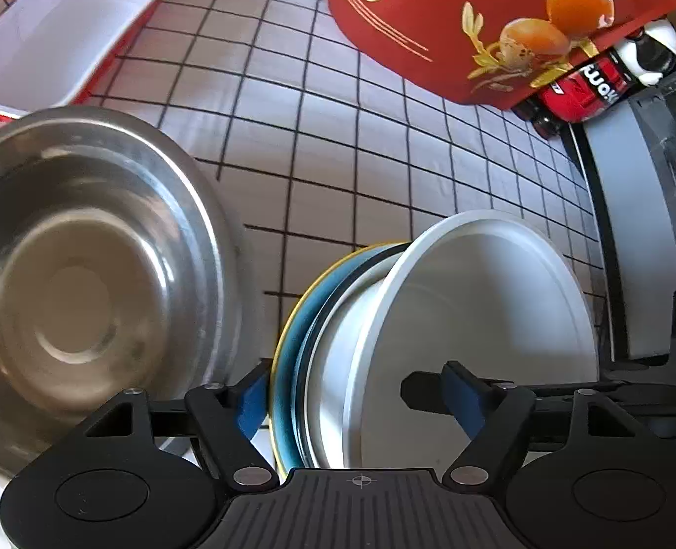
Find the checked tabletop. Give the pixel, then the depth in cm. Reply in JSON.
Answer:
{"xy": [335, 162], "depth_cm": 25.9}

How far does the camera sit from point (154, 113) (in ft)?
0.686

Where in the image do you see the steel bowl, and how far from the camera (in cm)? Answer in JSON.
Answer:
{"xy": [79, 280], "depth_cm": 16.4}

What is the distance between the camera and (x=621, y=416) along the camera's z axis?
2.55 inches

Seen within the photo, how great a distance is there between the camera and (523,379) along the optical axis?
16.6 cm

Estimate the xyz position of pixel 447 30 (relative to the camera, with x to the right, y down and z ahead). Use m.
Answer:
(0.087, -0.204, 0.249)

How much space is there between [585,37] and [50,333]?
463mm

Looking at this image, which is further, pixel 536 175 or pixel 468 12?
pixel 536 175

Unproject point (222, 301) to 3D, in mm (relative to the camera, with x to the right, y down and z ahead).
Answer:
(-47, 11, 146)

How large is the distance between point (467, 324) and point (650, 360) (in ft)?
1.016

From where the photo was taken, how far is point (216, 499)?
0.054 meters

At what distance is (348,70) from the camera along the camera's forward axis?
0.287m

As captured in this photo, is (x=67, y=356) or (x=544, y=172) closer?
(x=67, y=356)

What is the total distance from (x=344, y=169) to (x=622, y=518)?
256 millimetres

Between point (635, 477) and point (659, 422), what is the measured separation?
7.6 centimetres

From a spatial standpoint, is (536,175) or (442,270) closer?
(442,270)

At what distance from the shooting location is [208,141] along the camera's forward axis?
0.222 m

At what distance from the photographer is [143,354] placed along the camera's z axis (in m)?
0.173

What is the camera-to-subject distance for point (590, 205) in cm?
42.7
